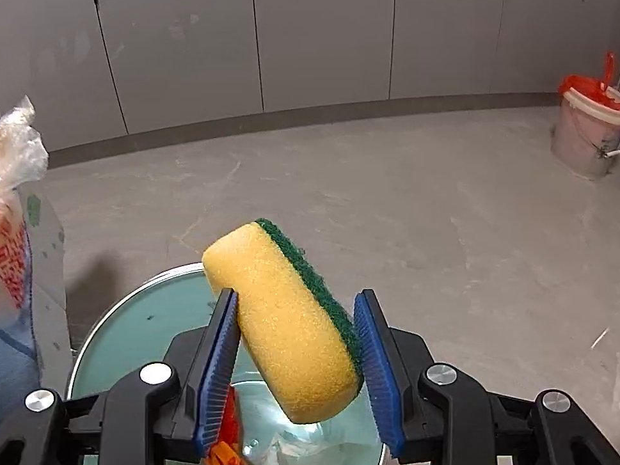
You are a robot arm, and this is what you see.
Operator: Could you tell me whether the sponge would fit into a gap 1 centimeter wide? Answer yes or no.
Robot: No
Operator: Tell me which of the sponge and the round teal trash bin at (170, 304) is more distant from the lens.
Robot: The round teal trash bin
